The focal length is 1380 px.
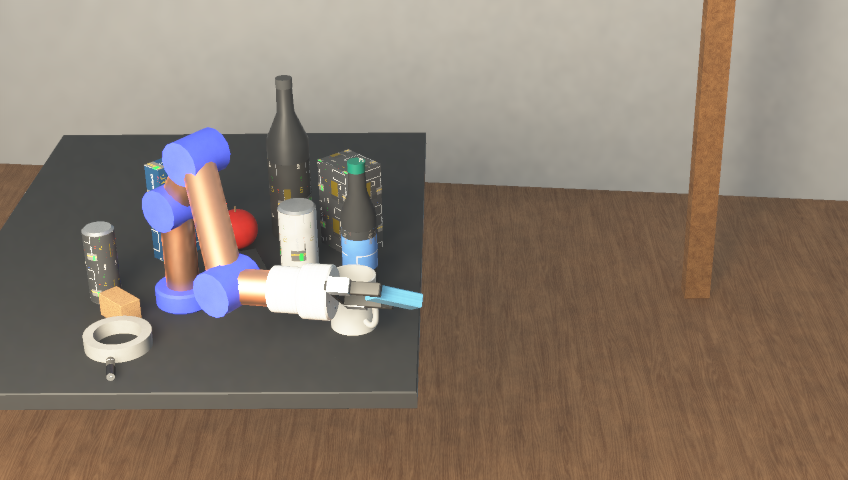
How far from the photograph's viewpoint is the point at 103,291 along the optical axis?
7.448 feet

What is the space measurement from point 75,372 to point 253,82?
264.8 cm

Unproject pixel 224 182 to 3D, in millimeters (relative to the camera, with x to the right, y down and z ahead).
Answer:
(-400, -115, 2763)

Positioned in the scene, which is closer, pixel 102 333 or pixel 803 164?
pixel 102 333

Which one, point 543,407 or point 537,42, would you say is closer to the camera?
point 543,407

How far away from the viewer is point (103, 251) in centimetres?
226.7

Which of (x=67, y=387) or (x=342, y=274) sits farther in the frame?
(x=342, y=274)

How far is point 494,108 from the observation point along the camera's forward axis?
15.037 feet

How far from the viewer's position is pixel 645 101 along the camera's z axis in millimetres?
4499

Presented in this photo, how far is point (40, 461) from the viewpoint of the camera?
3.293 metres

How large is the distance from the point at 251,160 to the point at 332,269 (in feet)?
2.890

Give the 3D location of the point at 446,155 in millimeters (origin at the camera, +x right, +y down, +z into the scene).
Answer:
(76, -287, 4683)

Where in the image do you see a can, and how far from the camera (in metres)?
(298, 232), 2.358 metres

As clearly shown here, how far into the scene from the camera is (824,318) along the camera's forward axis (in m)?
3.854

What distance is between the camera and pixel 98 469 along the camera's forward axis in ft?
10.699

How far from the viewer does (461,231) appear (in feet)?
14.390

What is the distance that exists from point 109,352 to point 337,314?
1.181 feet

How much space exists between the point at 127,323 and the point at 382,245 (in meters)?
0.501
